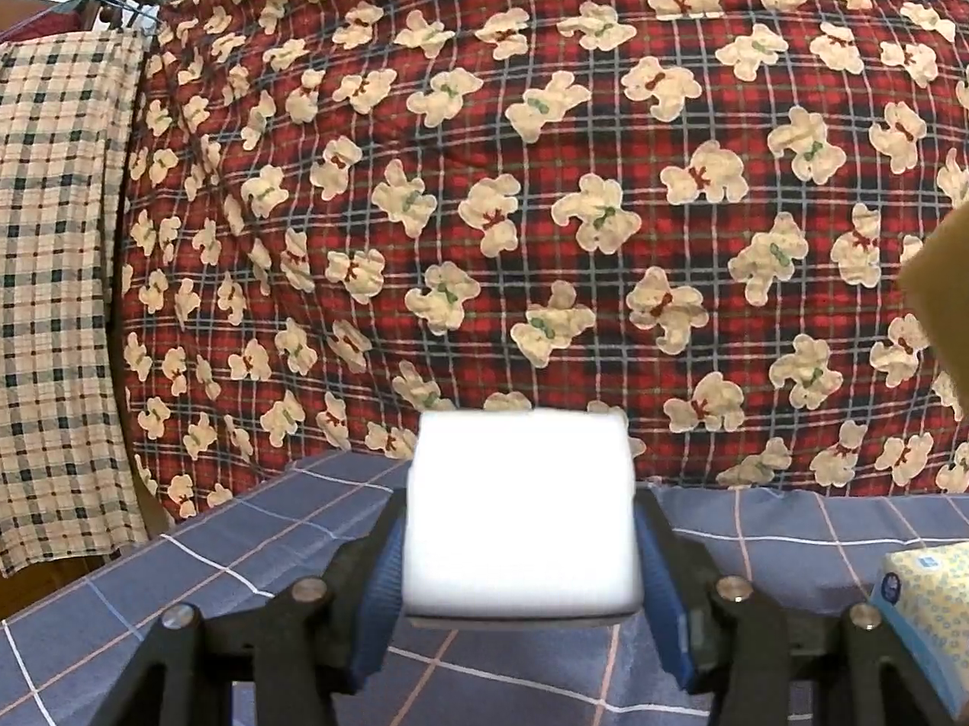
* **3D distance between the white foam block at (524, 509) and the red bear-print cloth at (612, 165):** 35.4 centimetres
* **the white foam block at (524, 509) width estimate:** 5.3 centimetres
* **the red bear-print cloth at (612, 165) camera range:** 37.3 centimetres
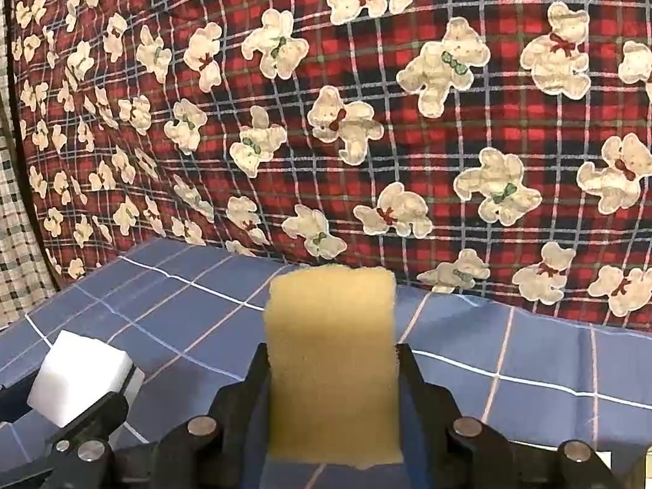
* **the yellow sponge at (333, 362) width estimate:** 3.8 centimetres
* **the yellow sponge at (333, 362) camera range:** 10.7 centimetres
